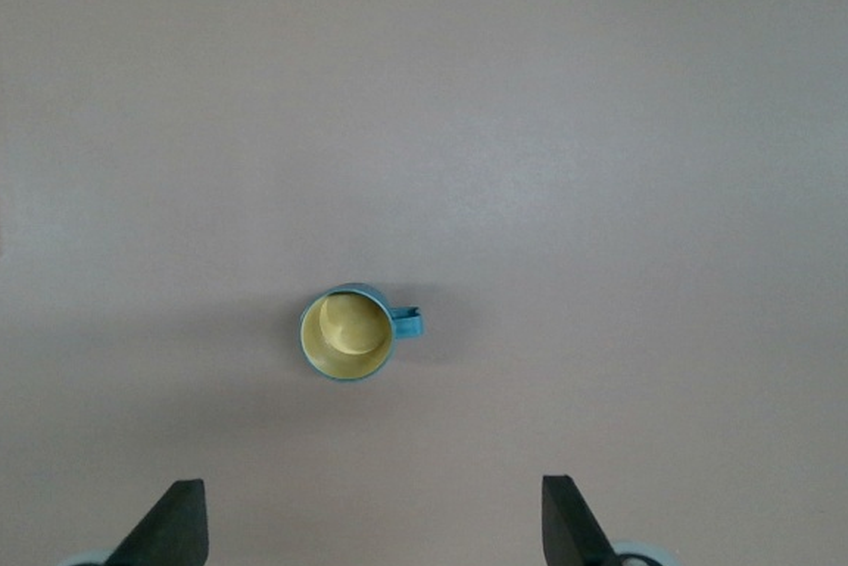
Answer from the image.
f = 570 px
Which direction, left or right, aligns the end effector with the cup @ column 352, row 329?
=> Left.
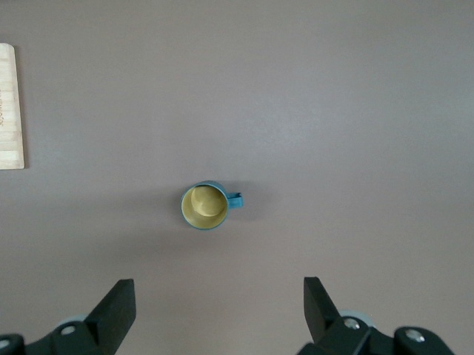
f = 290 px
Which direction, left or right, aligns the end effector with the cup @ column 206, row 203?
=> Left.
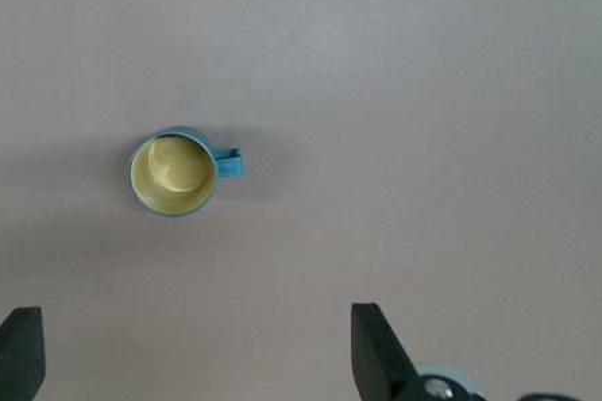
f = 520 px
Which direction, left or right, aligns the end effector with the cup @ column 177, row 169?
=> Left.
